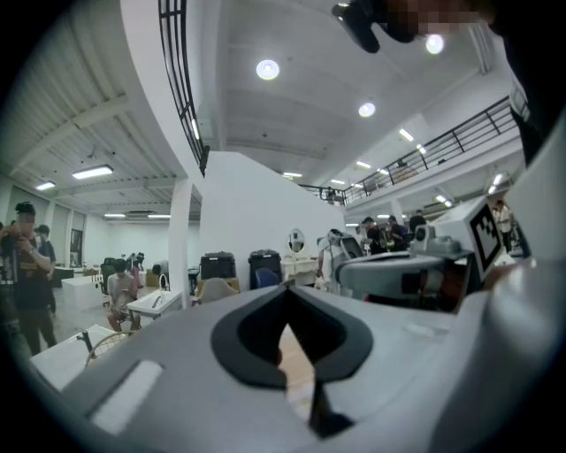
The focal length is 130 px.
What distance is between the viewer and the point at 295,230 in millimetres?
3430

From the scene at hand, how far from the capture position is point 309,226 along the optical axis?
143.05 inches

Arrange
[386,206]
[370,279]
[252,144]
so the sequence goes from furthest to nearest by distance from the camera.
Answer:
1. [252,144]
2. [386,206]
3. [370,279]

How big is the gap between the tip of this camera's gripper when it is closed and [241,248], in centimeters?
295.3

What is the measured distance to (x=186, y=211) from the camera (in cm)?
188.3

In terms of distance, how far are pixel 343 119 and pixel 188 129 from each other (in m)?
5.477

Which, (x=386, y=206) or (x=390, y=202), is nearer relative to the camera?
(x=390, y=202)

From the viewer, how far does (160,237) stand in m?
3.947

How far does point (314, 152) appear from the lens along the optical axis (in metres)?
6.542

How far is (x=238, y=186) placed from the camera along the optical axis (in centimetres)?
312.9

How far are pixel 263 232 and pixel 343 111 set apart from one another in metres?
5.315

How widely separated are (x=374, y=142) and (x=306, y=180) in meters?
5.200

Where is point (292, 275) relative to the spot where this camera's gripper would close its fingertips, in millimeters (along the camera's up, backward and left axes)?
(-1156, -2662, -167)

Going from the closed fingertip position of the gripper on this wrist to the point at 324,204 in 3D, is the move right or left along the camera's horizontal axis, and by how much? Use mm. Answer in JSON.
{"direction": "right", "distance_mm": 1218}

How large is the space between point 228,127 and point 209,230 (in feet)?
15.472

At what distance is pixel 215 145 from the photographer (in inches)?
173.76

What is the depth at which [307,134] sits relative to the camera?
5370 mm

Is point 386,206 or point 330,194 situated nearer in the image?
point 386,206

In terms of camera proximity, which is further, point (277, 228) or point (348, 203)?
point (348, 203)

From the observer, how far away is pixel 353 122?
4543mm

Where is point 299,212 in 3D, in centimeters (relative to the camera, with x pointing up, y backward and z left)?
(20.6, -360.5, -41.2)

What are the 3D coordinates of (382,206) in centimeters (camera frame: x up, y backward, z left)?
(56.0, -472.0, -401.9)

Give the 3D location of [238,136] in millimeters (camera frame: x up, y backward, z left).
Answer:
(3815, -5316, 2092)

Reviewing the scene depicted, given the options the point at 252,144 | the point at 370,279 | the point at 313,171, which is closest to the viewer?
the point at 370,279

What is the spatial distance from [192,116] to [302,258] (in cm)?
396.9

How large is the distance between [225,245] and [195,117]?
2.783 m

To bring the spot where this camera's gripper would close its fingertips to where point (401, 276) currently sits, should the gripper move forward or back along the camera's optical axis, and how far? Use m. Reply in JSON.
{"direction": "back", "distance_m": 0.020}
